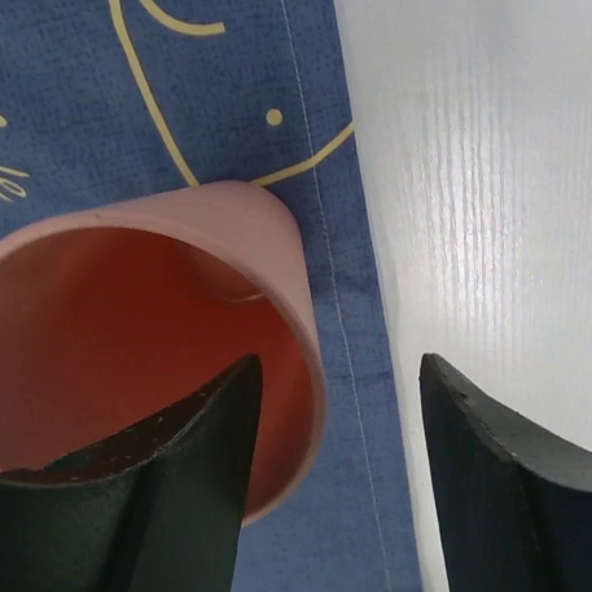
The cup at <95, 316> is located 8.3 centimetres from the end effector's fingertips.
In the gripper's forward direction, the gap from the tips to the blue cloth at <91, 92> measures 11.4 centimetres.
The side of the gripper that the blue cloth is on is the left.
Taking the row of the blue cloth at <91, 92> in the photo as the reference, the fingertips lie below it.
